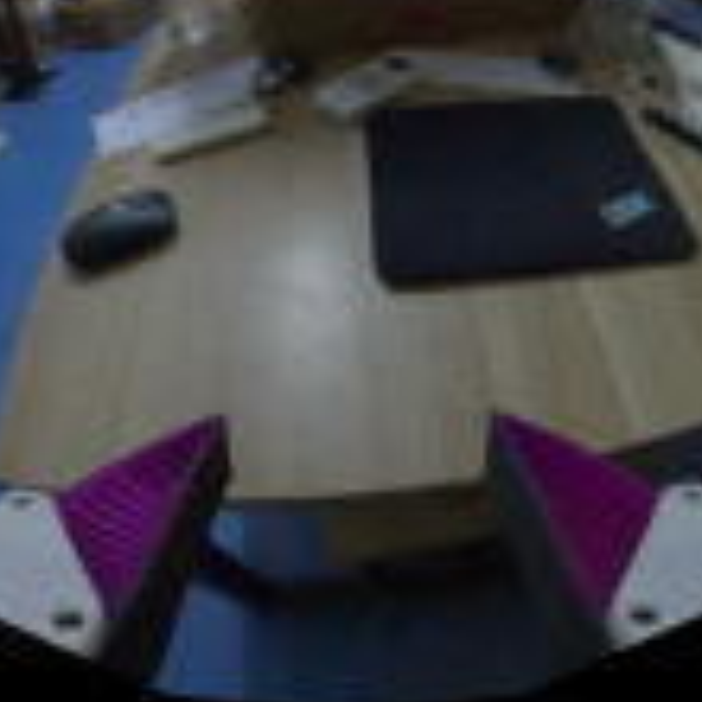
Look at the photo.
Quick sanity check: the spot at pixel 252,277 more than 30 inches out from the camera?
No
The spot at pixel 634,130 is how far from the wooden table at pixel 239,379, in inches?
16.9 inches
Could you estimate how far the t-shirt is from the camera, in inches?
The camera can't see the t-shirt from here.
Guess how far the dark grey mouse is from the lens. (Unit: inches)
16.2 inches
